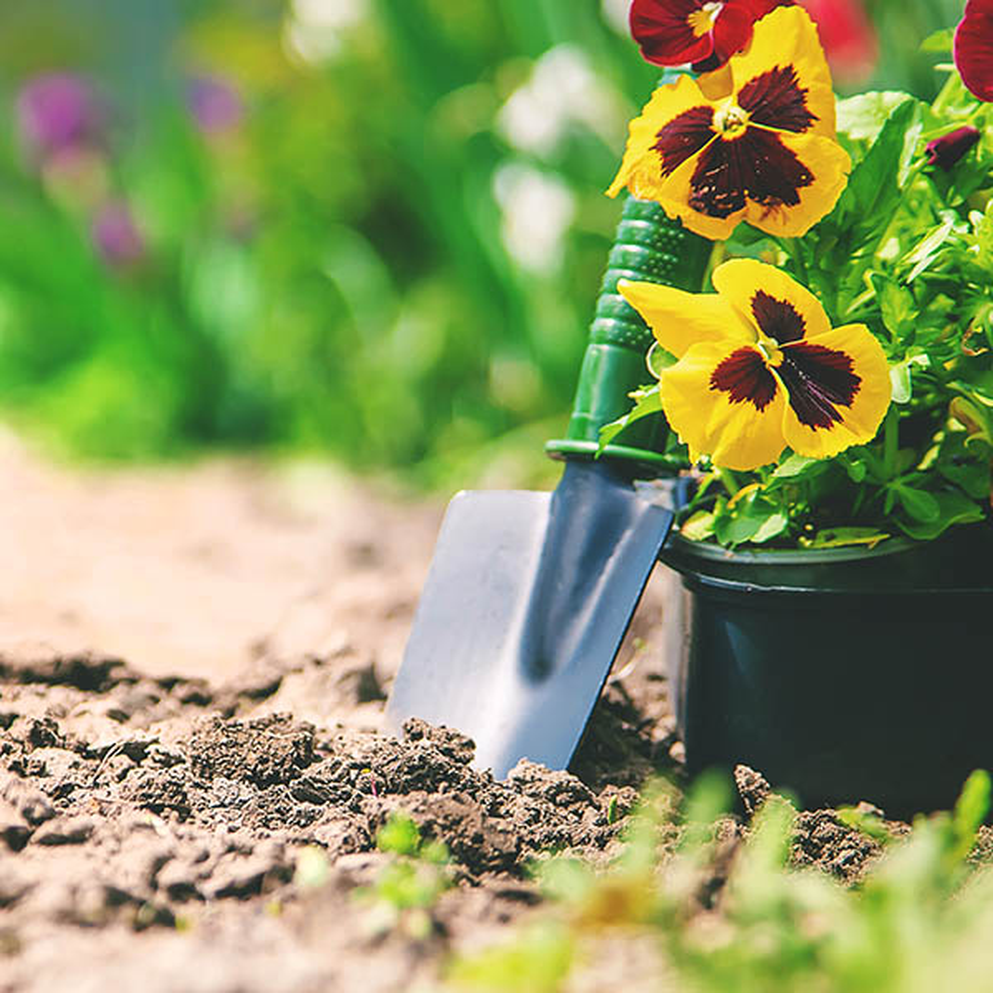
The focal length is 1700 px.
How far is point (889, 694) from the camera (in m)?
0.482
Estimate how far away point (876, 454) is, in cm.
49.0
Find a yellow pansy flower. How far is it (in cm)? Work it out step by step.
Location: (762, 368)
Endpoints: (619, 288), (881, 421)
Size in pixels = √((881 − 619)² + (421 − 288)²) = 294 px
Actual size ≈ 7.9 cm
Depth = focal length × actual size / size in pixels = 1700 × 7.9 / 294 = 45.7 cm
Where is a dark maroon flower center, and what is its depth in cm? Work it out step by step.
Location: (742, 148)
Endpoints: (662, 174), (806, 106)
Size in pixels = √((806 − 662)² + (174 − 106)²) = 159 px
Actual size ≈ 4.4 cm
Depth = focal length × actual size / size in pixels = 1700 × 4.4 / 159 = 47.0 cm
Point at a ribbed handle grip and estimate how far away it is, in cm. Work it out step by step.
Location: (629, 333)
Endpoints: (590, 455), (662, 211)
Size in pixels = √((662 − 590)² + (455 − 211)²) = 254 px
Actual size ≈ 8.0 cm
Depth = focal length × actual size / size in pixels = 1700 × 8.0 / 254 = 53.5 cm
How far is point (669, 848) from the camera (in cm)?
46.7
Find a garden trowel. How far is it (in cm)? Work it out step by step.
Location: (551, 546)
Endpoints: (477, 765), (676, 224)
Size in pixels = √((676 − 477)² + (765 − 224)²) = 576 px
Actual size ≈ 18.4 cm
Depth = focal length × actual size / size in pixels = 1700 × 18.4 / 576 = 54.3 cm
